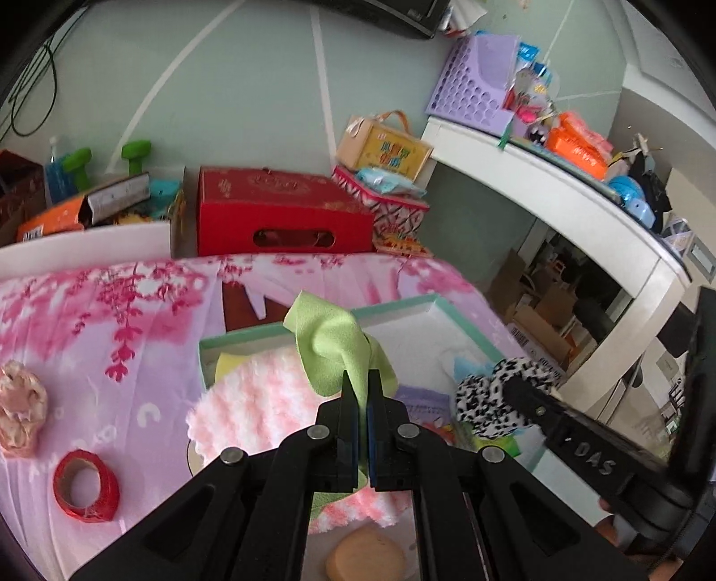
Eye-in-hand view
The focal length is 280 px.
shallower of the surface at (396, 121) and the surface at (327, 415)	The surface at (327, 415)
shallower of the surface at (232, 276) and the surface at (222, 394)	The surface at (222, 394)
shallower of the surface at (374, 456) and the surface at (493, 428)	The surface at (374, 456)
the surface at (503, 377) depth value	0.164 meters
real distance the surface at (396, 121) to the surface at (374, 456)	0.765 meters
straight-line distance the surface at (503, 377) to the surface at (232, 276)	0.298 meters
